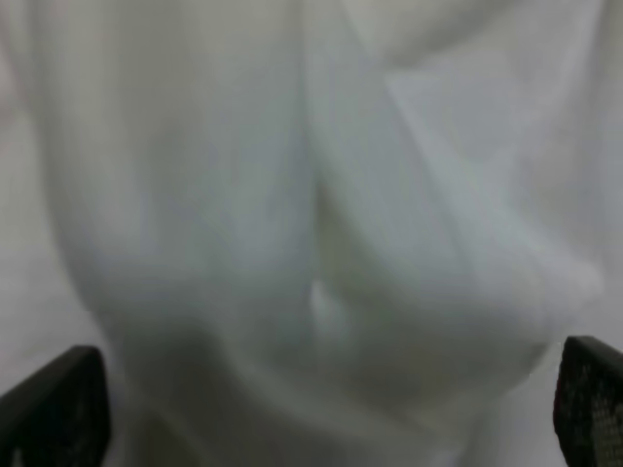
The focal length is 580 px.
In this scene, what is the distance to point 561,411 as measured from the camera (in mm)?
119

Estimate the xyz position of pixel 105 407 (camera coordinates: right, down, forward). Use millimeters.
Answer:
(-41, 34, 118)

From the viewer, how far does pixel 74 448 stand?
0.341 ft

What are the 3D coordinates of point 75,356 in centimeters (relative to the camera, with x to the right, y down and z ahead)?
(-4.3, 2.2, 11.0)

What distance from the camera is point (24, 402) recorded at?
9.3 centimetres

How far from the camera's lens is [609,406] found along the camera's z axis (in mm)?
102

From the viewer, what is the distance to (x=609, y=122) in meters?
0.149

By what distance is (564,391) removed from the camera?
0.387 feet

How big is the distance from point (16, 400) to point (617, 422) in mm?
99

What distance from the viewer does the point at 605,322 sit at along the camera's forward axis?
0.509 feet

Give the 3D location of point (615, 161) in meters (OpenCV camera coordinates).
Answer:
(0.079, -0.019, 0.152)

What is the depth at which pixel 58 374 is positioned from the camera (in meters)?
0.101

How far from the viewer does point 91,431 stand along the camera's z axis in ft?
0.363
